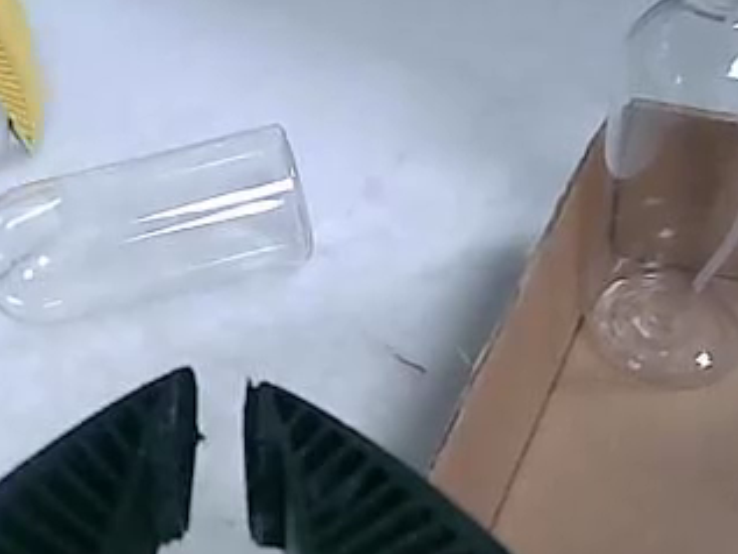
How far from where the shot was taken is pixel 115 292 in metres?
0.311

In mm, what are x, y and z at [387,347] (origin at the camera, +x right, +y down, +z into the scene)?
(5, 20, 291)

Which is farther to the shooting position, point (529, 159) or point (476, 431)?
point (529, 159)

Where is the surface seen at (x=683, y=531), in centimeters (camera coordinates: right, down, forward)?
(6.9, 5.7, 24.4)

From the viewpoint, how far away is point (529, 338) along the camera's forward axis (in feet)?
0.809

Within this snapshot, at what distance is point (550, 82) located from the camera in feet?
1.240

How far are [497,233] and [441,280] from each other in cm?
2.6

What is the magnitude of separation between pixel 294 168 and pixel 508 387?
0.457 feet

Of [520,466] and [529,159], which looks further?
[529,159]

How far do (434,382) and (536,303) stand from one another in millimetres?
47

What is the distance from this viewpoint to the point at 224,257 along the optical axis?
321 mm

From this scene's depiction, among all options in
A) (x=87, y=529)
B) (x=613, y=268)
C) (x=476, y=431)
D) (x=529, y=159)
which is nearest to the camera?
(x=87, y=529)

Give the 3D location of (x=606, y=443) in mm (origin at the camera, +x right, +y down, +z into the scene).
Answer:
(57, 40, 262)

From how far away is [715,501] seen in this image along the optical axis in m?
0.249

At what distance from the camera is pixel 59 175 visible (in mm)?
355

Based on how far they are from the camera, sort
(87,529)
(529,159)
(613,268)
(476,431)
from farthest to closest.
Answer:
1. (529,159)
2. (613,268)
3. (476,431)
4. (87,529)

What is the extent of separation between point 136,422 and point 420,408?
15.5 cm

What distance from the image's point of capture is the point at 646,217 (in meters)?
0.254

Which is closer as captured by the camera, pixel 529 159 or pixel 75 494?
pixel 75 494

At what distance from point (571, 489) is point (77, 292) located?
154 mm

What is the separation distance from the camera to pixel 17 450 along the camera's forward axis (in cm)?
27.1

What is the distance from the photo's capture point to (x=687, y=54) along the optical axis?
0.216 meters

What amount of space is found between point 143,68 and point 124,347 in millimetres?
148
